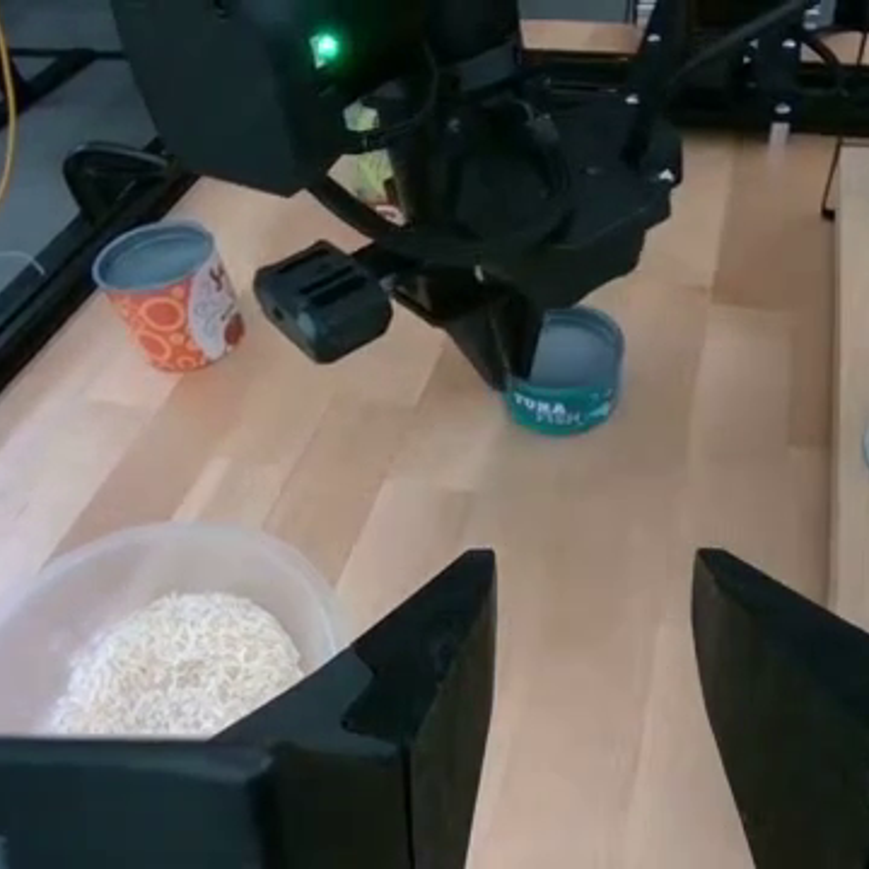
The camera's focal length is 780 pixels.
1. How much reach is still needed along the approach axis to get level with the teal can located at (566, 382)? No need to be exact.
About 27 cm
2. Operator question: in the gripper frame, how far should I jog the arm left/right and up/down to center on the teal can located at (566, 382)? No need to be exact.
1 cm right / 5 cm down
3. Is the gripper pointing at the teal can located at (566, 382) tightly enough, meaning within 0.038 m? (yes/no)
No
